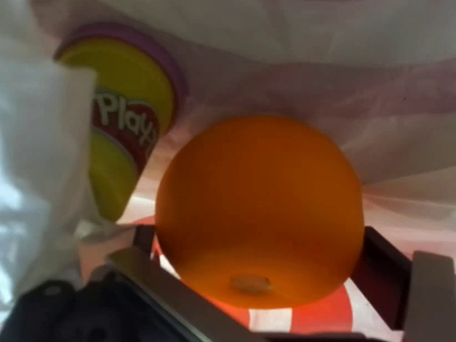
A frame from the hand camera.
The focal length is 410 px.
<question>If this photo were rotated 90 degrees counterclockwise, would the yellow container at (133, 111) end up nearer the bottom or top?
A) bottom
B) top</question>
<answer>A</answer>
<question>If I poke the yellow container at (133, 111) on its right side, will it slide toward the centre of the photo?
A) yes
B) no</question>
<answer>B</answer>
